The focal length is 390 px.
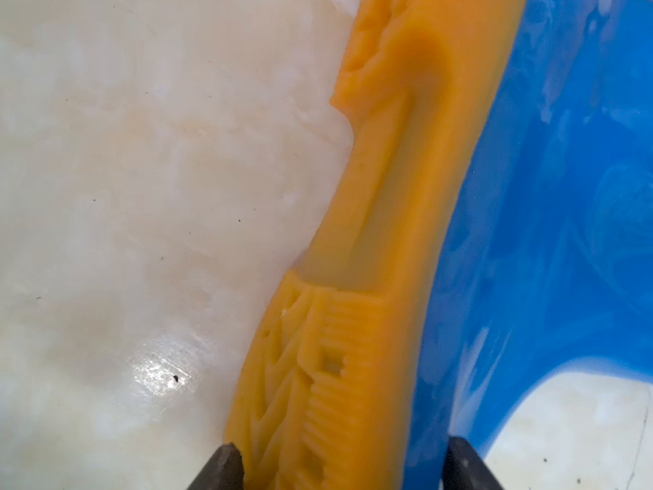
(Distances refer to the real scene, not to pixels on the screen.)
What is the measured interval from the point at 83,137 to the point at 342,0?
106 millimetres

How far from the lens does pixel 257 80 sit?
146mm

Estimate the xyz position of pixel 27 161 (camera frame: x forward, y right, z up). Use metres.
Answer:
(0.139, -0.105, 0.027)

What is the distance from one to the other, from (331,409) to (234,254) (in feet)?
0.28

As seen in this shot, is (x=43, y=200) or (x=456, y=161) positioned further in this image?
(x=43, y=200)

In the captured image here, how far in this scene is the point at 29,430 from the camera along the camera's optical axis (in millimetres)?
137

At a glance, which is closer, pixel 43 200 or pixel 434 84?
pixel 434 84

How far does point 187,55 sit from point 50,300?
9.5cm

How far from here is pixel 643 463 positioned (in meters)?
0.16

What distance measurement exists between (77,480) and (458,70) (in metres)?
0.17

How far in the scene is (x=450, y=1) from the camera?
8.5 cm

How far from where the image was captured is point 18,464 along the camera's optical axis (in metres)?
0.14

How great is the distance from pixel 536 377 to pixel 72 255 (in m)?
0.18

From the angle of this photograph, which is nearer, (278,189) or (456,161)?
(456,161)

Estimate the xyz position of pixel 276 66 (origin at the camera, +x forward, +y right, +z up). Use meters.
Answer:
(0.147, -0.019, 0.062)

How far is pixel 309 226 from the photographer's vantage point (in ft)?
0.48

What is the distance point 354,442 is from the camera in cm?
6.5

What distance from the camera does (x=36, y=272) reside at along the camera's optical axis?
0.454 ft

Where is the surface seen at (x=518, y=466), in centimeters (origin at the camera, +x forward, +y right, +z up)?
(15.1, 7.5, -8.2)

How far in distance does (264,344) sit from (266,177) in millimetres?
56

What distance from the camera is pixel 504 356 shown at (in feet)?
0.50
